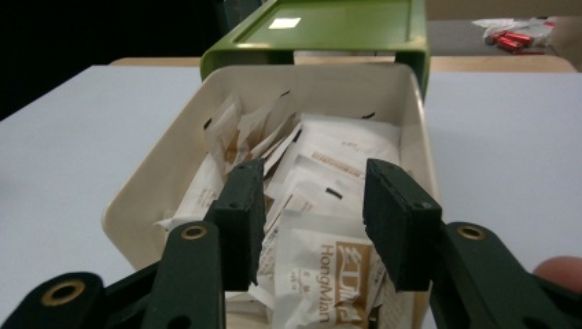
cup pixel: can't see any cup
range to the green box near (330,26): 22 cm
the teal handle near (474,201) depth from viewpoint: no teal handle visible
